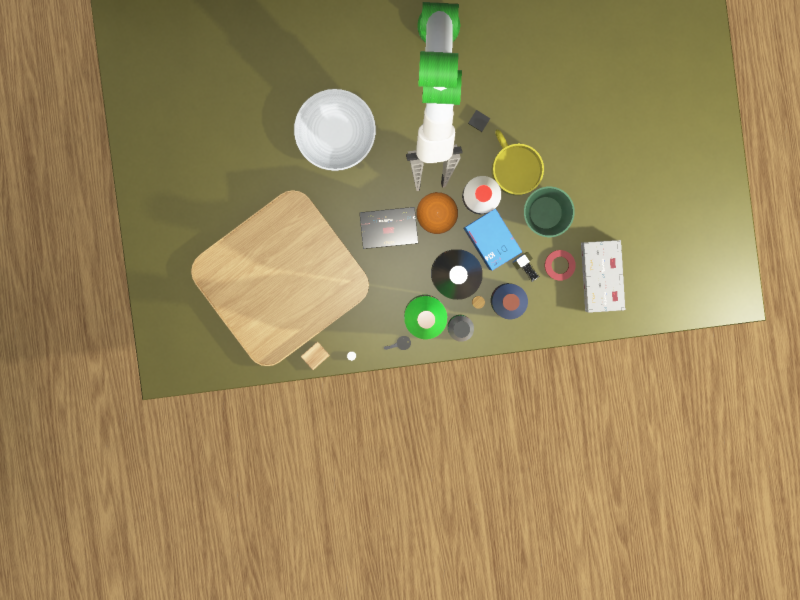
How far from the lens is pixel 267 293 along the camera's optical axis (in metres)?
4.52

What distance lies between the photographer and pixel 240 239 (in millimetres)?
4515

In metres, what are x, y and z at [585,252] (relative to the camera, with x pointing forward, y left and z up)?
(4.440, -0.335, 0.086)

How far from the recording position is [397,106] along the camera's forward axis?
14.805ft

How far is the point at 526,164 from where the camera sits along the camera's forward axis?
14.798 ft

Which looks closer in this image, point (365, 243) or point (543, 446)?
point (365, 243)

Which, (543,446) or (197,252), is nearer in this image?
(197,252)

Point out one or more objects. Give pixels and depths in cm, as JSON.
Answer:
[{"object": "block", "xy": [315, 355], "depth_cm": 449.8}, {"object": "bottle", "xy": [481, 195], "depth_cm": 430.3}]

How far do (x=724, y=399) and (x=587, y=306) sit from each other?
0.98 m

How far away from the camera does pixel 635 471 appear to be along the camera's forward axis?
5341 mm

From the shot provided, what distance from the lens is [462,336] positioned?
4388 mm

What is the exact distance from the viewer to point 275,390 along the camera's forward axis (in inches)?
210.17

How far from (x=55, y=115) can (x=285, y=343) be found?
108.2cm

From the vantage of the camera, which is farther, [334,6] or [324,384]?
[324,384]

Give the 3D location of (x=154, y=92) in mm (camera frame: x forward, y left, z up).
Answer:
(4513, 451, 381)

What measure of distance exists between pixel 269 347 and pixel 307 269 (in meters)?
0.16

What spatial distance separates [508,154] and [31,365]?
136.1cm

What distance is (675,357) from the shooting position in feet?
17.51
